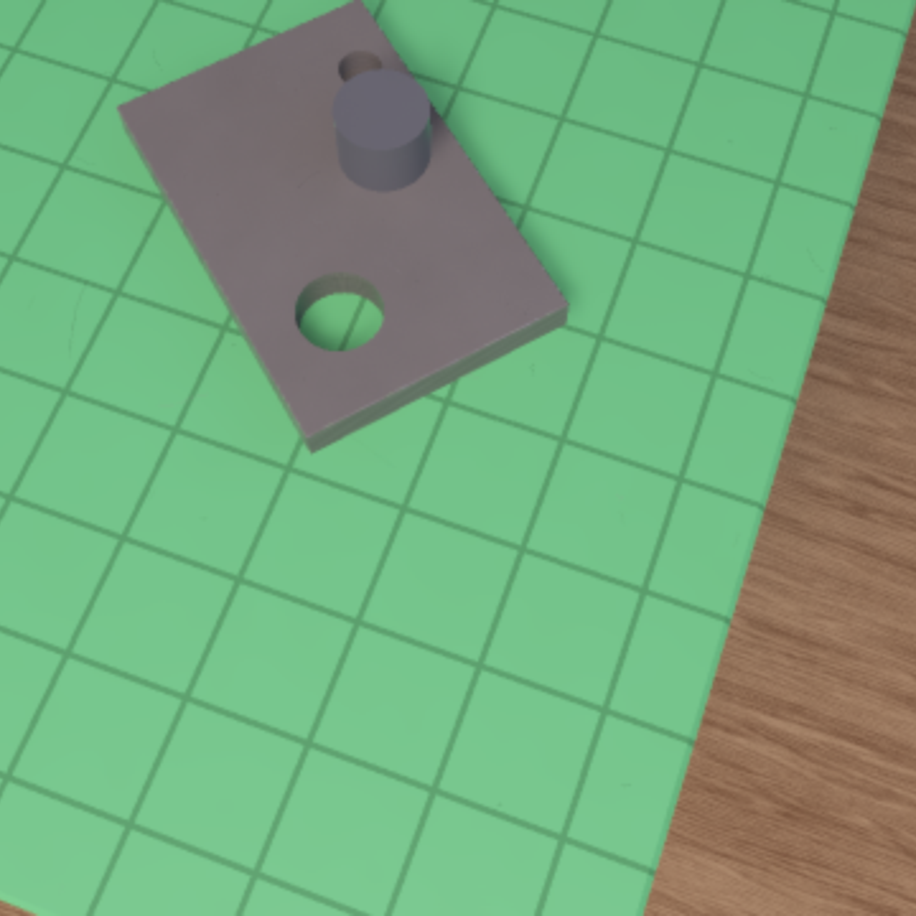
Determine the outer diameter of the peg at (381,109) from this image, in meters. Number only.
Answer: 0.03
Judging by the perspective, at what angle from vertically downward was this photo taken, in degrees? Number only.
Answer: 23
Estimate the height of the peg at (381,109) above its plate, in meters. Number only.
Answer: 0.02
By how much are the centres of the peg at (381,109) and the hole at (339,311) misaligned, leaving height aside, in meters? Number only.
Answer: 0.06
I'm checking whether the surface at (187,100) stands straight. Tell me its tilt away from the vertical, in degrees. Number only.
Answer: 90
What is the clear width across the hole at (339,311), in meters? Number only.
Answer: 0.03
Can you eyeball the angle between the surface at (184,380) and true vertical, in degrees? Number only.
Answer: 90
